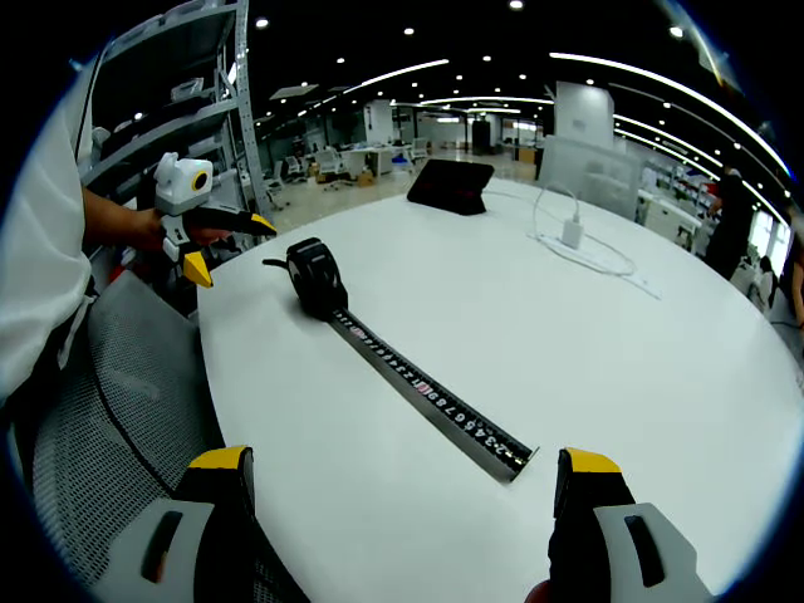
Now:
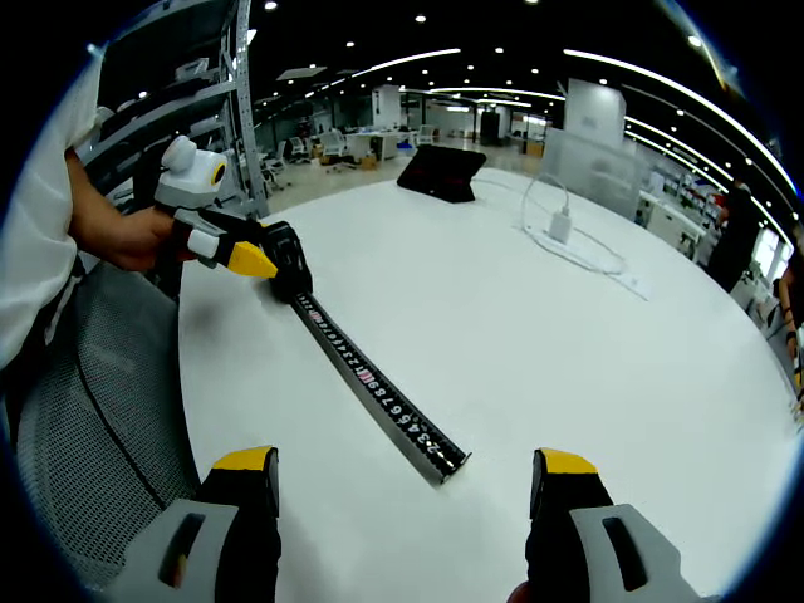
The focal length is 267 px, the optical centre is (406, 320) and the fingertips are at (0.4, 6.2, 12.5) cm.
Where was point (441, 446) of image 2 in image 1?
[507, 446]
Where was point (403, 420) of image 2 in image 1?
[469, 426]
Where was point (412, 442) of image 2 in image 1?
[482, 446]
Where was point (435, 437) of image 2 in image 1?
[501, 439]
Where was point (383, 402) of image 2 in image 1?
[446, 411]
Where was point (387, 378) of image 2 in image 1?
[445, 388]
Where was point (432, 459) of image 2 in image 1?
[502, 458]
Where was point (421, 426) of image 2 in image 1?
[486, 430]
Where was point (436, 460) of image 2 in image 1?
[505, 459]
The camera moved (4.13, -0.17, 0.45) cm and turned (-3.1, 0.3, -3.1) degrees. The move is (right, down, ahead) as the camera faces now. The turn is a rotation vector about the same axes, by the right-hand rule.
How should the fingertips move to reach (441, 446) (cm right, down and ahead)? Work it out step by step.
In image 1: (507, 446)
Lens distortion: too large to triangulate
Depth by eye ≈ 16.1 cm
Right of the camera ≈ 2.3 cm
Down from the camera ≈ 8.3 cm
From the fingertips = (right, down, depth) − fingertips = (2.3, 8.3, 16.1) − (0.4, 6.2, 12.5) = (1.9, 2.1, 3.6) cm
Would the fingertips close on that exact spot? no
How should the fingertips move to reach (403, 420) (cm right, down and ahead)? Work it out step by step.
In image 1: (469, 426)
Lens distortion: small
Corrected for the turn = (469, 426) rotated by (3.1, -0.3, 3.1) degrees = (461, 413)
Disparity in x = 461 − 403 = 58 px
Pixels from centre = 461 − 406 = 55 px
Depth = (focal length × move right − pixels from centre × move ahead) ÷ disparity = (267 × 4.13 − 55 × 0.45) ÷ 58 = (1102.71 − 24.75) ÷ 58 = 1077.96 ÷ 58 = 18.6 cm
Right of the camera ≈ -0.2 cm
Down from the camera ≈ 7.3 cm
From the fingertips = (right, down, depth) − fingertips = (-0.2, 7.3, 18.6) − (0.4, 6.2, 12.5) = (-0.6, 1.1, 6.1) cm
Would the fingertips close on that exact spot? no
